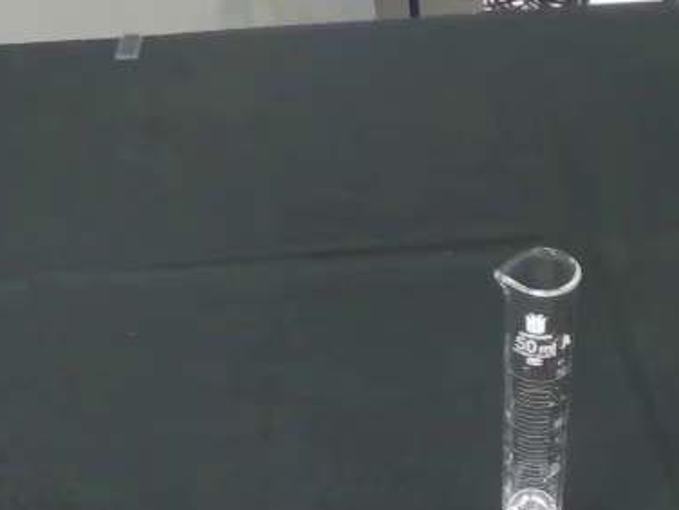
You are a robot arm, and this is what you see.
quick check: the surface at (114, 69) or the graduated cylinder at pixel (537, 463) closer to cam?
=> Should be the graduated cylinder at pixel (537, 463).
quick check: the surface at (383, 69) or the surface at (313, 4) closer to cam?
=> Should be the surface at (383, 69).
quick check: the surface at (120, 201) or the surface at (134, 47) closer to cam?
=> Should be the surface at (120, 201).
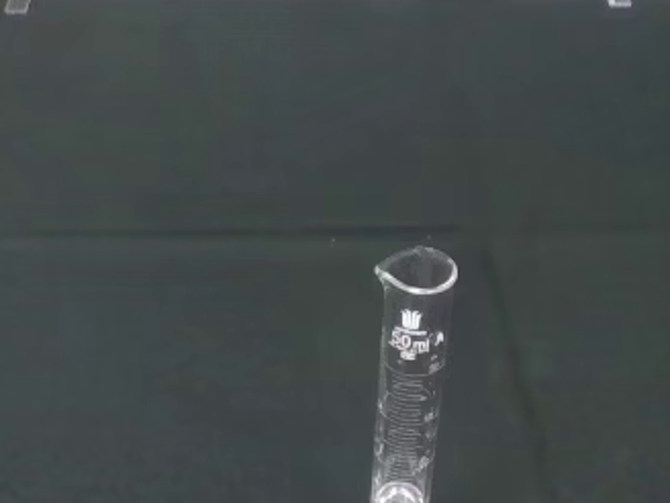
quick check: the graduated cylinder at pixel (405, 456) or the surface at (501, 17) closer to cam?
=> Should be the graduated cylinder at pixel (405, 456).
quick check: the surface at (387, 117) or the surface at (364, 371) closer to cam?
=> Should be the surface at (364, 371).
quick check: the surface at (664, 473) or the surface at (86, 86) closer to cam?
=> Should be the surface at (664, 473).
